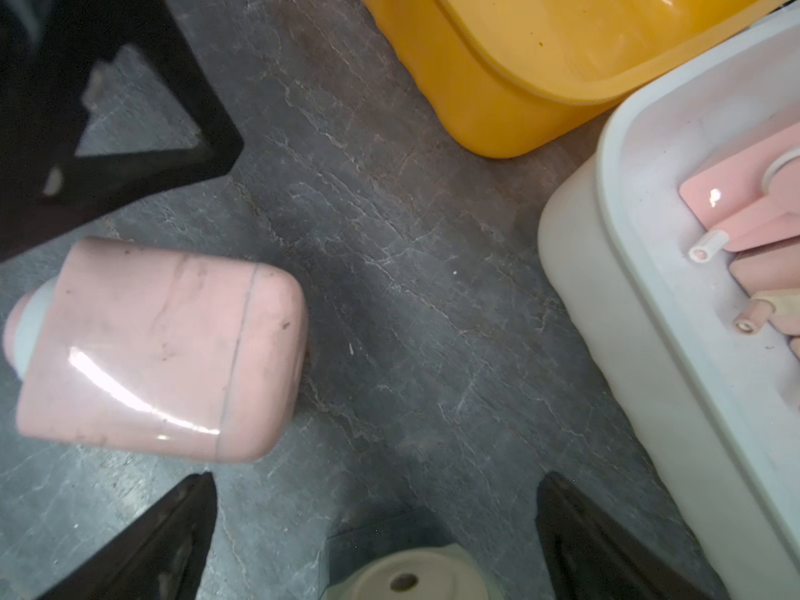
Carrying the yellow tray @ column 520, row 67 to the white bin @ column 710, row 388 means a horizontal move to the right in the frame.
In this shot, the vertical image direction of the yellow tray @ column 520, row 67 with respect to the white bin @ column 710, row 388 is up.
